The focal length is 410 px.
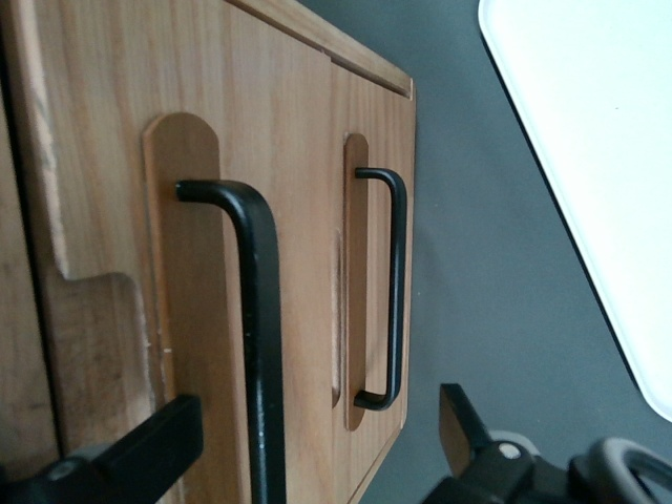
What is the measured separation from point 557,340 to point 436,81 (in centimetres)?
25.0

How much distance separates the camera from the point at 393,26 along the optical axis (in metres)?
0.362

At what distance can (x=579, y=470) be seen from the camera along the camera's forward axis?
3.46 inches

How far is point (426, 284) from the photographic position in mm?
395

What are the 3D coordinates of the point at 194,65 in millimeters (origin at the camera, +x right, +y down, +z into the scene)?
(-51, -65, 140)

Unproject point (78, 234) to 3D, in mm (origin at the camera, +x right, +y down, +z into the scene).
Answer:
(-71, -5, 109)

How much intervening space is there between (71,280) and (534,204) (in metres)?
0.330

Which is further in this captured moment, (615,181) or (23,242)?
(615,181)

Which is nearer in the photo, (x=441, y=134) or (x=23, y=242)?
(x=23, y=242)

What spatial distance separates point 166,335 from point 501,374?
1.080 ft

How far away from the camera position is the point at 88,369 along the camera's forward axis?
0.389 ft

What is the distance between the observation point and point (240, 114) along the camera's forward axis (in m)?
0.164

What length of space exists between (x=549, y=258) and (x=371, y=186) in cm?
17.2

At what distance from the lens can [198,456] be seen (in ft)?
0.453

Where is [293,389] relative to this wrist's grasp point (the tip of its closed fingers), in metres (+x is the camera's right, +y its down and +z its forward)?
(-0.016, 0.021, 0.065)

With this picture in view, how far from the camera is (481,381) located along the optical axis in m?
0.386

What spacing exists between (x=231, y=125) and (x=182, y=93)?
2.6cm

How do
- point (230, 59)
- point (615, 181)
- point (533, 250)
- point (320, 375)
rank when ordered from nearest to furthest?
1. point (230, 59)
2. point (320, 375)
3. point (615, 181)
4. point (533, 250)

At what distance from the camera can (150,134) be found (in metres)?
0.124

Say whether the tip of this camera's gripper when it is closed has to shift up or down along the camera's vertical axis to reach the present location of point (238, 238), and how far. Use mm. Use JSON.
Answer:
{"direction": "up", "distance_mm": 57}

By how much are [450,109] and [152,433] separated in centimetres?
33.6

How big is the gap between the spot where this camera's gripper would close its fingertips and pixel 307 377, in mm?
80

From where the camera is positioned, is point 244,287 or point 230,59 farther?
point 230,59

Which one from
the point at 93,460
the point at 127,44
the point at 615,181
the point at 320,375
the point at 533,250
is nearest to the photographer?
the point at 93,460

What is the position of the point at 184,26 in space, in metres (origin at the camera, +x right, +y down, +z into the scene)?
(-0.053, -0.076, 0.136)

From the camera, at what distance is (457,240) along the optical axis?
373 mm

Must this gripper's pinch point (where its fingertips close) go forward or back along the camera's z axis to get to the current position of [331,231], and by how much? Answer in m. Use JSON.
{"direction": "forward", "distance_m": 0.090}
